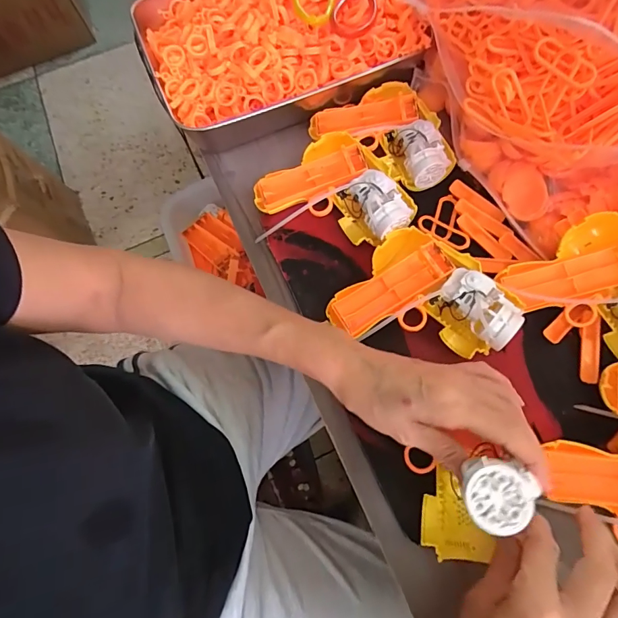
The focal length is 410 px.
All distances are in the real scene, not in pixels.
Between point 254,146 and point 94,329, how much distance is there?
0.26m

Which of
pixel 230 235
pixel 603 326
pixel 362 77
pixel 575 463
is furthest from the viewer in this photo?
pixel 230 235

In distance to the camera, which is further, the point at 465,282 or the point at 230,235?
the point at 230,235

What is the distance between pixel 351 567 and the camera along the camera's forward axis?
44.9 centimetres

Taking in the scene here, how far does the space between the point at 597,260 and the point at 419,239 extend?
149mm

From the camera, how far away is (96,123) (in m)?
1.45

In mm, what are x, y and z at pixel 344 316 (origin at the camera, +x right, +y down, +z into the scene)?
(32, 6, 362)

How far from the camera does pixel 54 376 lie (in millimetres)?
264

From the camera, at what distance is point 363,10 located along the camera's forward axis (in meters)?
0.41

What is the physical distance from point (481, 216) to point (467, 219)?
18 mm

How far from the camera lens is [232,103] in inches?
16.36

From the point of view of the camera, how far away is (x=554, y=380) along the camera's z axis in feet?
1.14

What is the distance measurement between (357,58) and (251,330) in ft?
1.04

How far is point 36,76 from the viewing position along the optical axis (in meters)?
1.52

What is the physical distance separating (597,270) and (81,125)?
1644 mm

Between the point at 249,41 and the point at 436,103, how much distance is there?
21.6 cm

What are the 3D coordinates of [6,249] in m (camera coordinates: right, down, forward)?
(-0.183, -0.037, 0.255)

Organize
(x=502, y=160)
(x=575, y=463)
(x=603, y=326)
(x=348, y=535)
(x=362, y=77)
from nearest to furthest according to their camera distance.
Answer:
(x=575, y=463), (x=603, y=326), (x=502, y=160), (x=362, y=77), (x=348, y=535)

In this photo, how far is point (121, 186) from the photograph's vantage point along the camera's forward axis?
1344mm

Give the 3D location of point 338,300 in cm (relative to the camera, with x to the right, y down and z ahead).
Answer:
(2.7, -0.8, 36.2)

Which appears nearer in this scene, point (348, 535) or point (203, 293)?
point (203, 293)

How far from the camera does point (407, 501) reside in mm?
314
